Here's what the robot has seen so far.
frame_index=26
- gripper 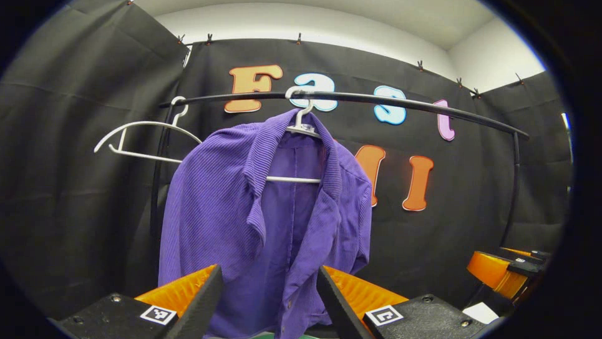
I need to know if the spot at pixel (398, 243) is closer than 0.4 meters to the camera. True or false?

False

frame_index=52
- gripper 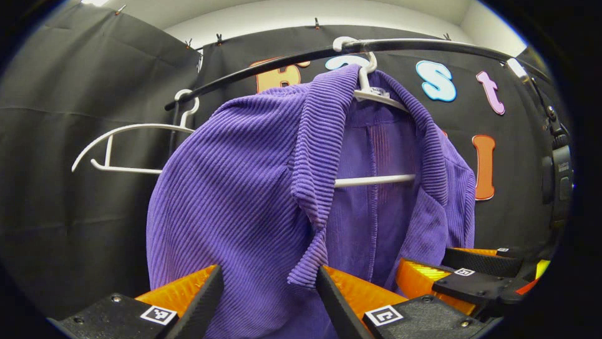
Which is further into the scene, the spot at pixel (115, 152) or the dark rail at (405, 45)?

The spot at pixel (115, 152)

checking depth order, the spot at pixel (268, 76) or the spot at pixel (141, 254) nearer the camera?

The spot at pixel (141, 254)

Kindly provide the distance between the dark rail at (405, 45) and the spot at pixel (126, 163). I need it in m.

0.786 meters

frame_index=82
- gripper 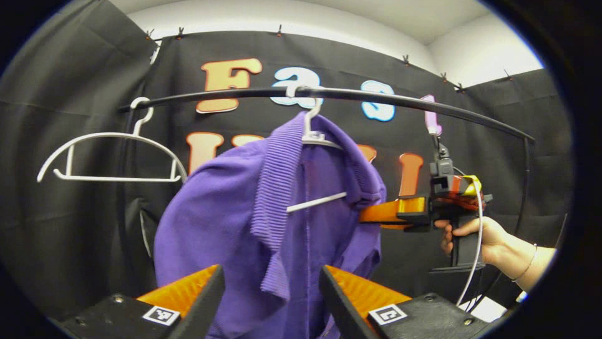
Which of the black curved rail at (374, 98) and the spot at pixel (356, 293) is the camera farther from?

The black curved rail at (374, 98)

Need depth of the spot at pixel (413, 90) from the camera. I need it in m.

0.819 meters

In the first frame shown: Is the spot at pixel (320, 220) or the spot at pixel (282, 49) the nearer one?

The spot at pixel (320, 220)

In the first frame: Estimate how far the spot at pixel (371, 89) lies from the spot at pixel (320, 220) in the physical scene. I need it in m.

0.825 meters

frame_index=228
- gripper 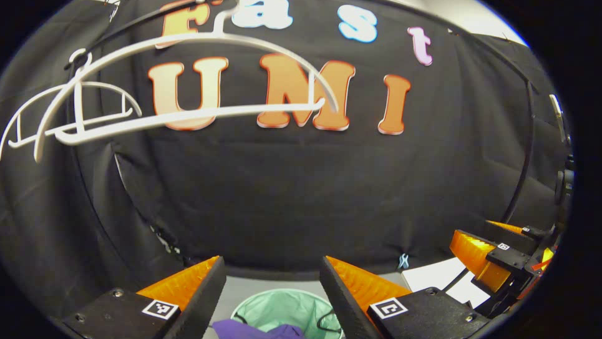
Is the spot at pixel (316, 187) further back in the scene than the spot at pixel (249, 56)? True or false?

True

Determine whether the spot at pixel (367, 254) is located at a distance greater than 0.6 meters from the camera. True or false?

True

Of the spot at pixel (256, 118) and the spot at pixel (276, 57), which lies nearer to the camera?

The spot at pixel (276, 57)

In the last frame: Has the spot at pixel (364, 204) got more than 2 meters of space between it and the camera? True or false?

False

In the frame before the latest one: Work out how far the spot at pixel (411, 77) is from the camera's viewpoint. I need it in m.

0.825 meters

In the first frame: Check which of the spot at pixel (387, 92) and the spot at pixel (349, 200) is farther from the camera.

The spot at pixel (387, 92)

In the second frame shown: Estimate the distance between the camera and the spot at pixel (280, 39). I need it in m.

0.787 meters

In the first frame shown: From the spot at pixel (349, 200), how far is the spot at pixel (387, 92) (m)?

0.792 meters

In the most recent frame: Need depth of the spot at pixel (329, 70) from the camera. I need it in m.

0.608 meters

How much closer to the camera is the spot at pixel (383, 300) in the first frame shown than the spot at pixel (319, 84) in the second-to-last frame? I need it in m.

0.692 meters

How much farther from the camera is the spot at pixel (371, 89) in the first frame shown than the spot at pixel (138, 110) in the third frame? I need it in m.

0.539 meters

